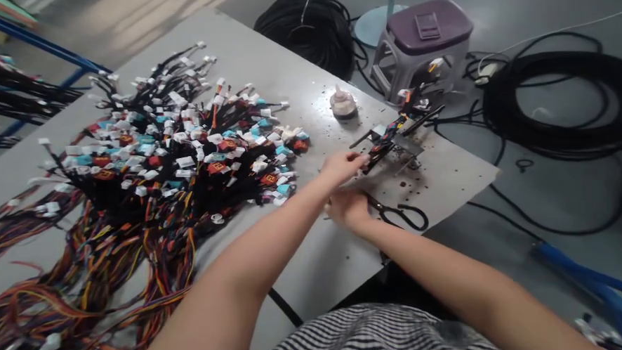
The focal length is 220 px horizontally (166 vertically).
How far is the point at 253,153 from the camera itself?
54.9 cm

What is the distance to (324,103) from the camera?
0.59 metres

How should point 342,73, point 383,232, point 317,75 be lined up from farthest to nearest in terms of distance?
1. point 342,73
2. point 317,75
3. point 383,232

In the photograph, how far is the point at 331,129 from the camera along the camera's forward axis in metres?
0.57

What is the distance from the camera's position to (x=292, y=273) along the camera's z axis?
559 millimetres

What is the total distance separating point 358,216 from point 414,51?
963mm

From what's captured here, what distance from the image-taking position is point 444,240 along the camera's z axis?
109.8 centimetres

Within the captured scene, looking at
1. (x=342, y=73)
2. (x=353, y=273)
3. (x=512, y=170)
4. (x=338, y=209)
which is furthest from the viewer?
(x=342, y=73)

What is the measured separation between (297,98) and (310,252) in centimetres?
53.3

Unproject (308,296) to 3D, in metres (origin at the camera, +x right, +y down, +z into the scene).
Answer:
(-0.005, 0.354, 0.545)

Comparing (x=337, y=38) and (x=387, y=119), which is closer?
(x=387, y=119)

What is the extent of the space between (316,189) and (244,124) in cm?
37.9

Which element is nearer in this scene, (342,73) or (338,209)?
(338,209)

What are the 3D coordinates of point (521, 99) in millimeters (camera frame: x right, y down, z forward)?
(1127, -532, 1067)

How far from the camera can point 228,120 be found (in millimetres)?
563

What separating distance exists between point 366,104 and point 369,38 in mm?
1276

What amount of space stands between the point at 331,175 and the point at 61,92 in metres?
1.82

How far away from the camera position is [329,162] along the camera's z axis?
416 millimetres

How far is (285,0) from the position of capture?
1272 millimetres

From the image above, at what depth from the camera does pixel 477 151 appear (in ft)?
3.67

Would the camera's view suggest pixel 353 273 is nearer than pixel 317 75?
Yes

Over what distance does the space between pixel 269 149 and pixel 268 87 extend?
28.5 centimetres

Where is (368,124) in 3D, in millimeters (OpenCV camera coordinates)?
(147, -171, 546)
